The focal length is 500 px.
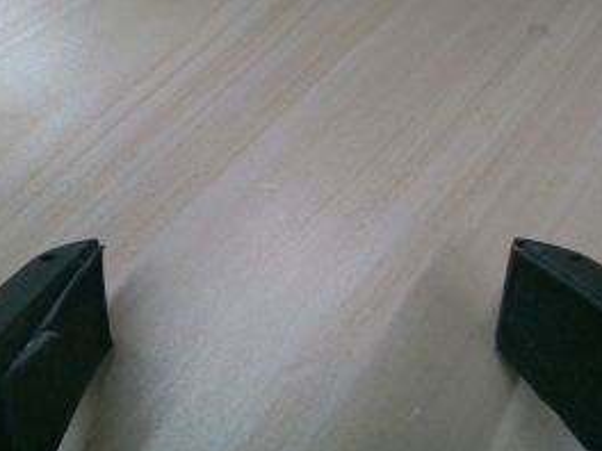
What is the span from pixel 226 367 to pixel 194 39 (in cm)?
9.8

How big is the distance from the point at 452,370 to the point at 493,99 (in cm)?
7.9

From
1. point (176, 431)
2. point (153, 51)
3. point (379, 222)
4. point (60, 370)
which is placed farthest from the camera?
point (153, 51)

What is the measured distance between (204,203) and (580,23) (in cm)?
13.1

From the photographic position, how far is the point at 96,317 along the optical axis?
0.275 ft

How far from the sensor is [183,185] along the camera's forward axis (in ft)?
0.400

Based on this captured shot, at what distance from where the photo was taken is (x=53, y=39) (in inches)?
5.62

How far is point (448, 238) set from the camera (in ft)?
0.396

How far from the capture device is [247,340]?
0.343 ft

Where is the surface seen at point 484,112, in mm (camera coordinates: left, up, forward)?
(-50, 31, 141)

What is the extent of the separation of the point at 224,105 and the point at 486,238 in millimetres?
75

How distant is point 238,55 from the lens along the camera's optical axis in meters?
0.145

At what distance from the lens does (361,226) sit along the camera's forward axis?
0.394 ft

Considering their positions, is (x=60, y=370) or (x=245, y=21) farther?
(x=245, y=21)

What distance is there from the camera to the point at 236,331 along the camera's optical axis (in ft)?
0.345

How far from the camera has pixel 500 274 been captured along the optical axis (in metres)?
0.117

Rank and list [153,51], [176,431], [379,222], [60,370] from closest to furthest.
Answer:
[60,370]
[176,431]
[379,222]
[153,51]

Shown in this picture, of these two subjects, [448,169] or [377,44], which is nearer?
[448,169]

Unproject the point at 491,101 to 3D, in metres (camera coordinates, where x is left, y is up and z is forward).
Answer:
(-0.052, 0.034, 0.143)

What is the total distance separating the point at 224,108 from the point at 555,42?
0.336 feet

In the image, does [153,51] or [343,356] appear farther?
[153,51]

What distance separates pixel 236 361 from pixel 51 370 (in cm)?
4.1

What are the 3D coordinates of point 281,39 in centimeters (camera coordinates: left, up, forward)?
(0.6, 5.6, 14.9)
